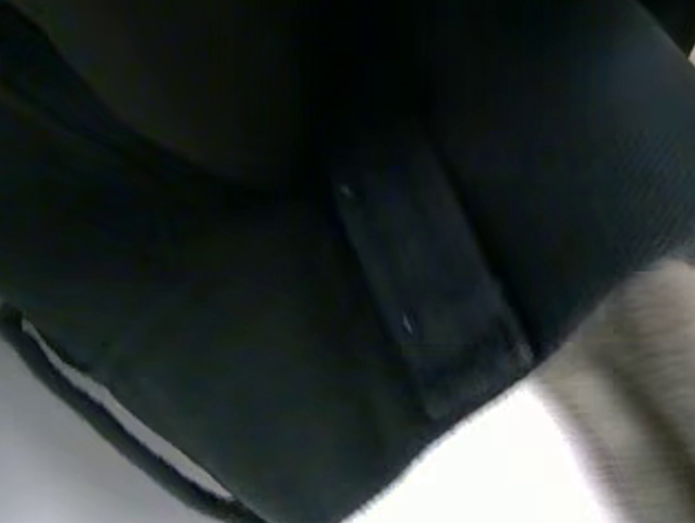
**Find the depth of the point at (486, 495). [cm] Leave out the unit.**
25.8

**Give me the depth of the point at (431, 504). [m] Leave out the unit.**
0.237

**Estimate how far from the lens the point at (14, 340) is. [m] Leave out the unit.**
0.168

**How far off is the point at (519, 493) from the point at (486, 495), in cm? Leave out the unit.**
1.7

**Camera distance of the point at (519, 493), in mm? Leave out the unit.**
269

